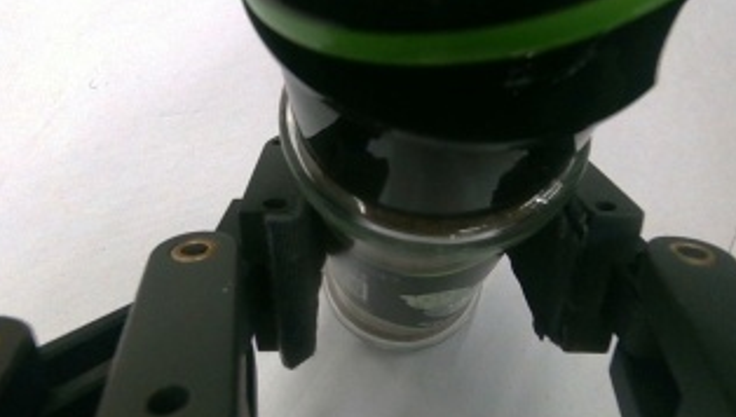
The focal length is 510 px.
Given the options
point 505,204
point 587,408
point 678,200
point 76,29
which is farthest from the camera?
point 76,29

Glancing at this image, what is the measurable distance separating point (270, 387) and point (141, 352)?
0.080 metres

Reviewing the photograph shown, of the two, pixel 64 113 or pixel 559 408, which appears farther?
pixel 64 113

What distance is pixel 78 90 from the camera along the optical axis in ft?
0.546

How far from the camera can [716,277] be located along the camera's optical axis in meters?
0.060

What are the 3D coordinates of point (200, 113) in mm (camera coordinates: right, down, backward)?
(-53, -30, -163)

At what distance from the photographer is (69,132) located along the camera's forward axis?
0.159 meters

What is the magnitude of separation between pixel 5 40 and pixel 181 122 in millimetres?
72

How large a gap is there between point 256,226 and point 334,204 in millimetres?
15

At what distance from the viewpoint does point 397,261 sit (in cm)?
6.9

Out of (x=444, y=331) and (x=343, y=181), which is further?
(x=444, y=331)

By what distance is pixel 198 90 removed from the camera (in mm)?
167

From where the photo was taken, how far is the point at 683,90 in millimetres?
166

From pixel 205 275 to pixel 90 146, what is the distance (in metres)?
0.116

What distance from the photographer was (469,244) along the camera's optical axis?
6.3 centimetres

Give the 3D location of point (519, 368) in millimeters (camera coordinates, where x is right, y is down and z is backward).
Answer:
(39, 41, -128)

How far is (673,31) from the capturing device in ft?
0.581

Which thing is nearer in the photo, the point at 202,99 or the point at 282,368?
the point at 282,368

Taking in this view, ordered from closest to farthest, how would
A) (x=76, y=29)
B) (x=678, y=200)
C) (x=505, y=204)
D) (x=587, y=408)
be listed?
(x=505, y=204)
(x=587, y=408)
(x=678, y=200)
(x=76, y=29)

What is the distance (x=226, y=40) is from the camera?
0.176 metres

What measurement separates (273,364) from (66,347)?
70mm

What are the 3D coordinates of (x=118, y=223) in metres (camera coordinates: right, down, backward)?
(-0.071, 0.004, -0.146)
